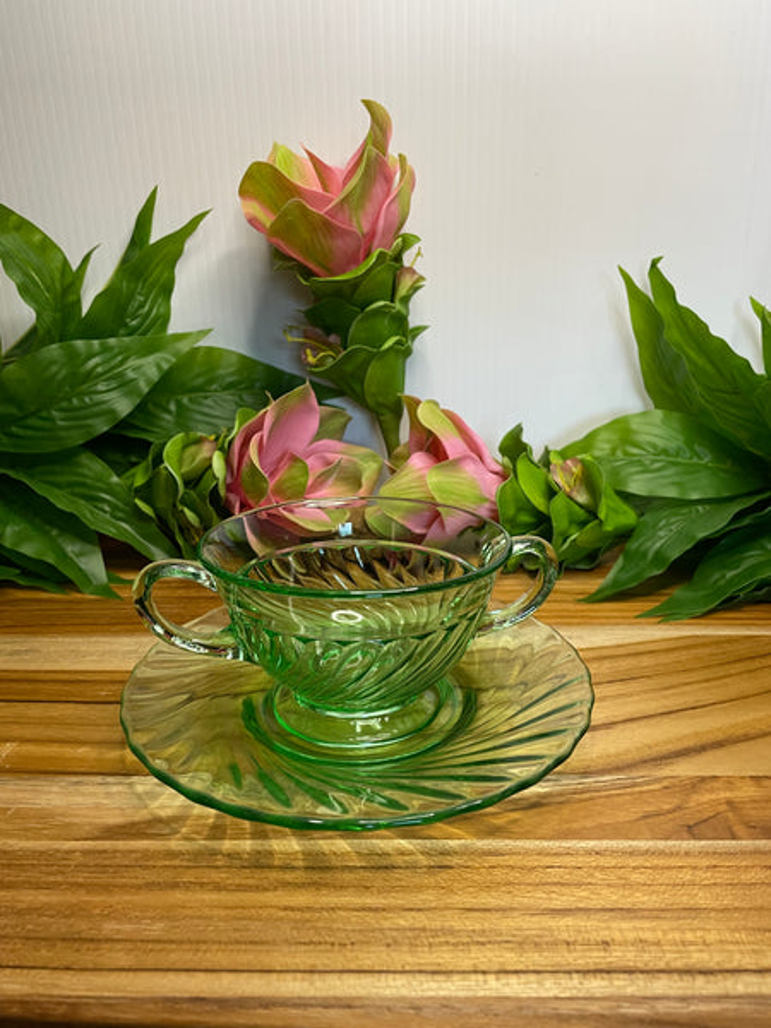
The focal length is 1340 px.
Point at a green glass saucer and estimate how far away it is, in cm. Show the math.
Pixel: (372, 785)
Opposite edges: (132, 747), (588, 723)
Size in pixels = sqrt((588 - 132)^2 + (747 - 723)^2) = 457 px
Physical size: about 15.2 cm
Distance = focal length * physical size / size in pixels = 1340 * 15.2 / 457 = 44.6 cm
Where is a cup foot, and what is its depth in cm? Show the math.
Pixel: (364, 729)
Opposite edges: (262, 730), (470, 715)
Size in pixels = sqrt((470 - 262)^2 + (730 - 715)^2) = 209 px
Physical size: about 7.2 cm
Distance = focal length * physical size / size in pixels = 1340 * 7.2 / 209 = 46.2 cm
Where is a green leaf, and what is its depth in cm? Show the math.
Pixel: (208, 393)
Opposite edges: (120, 424), (336, 391)
Size in pixels = sqrt((336 - 120)^2 + (424 - 391)^2) = 219 px
Physical size: about 10.9 cm
Distance = focal length * physical size / size in pixels = 1340 * 10.9 / 219 = 66.7 cm
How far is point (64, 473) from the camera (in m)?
0.640
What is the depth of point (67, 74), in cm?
67.1
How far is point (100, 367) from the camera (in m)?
0.628
